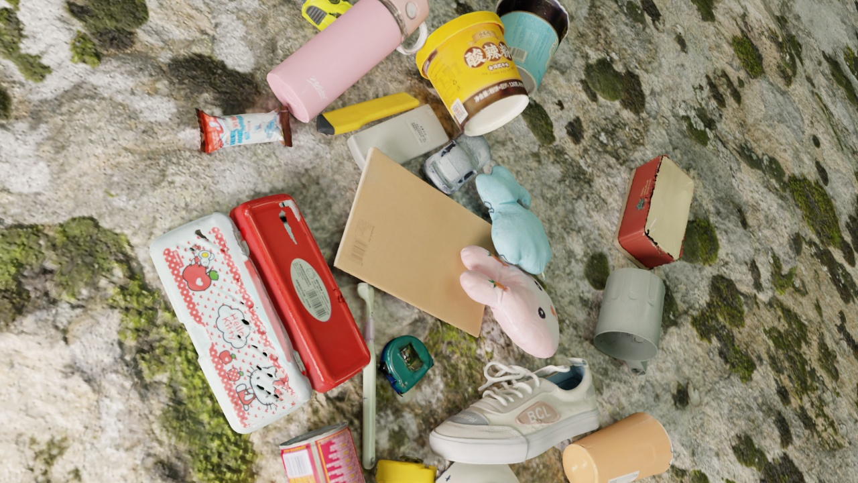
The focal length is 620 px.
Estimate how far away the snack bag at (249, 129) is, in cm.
64.2
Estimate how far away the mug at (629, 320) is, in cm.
85.4
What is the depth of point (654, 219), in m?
0.909
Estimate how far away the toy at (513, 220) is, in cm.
78.0
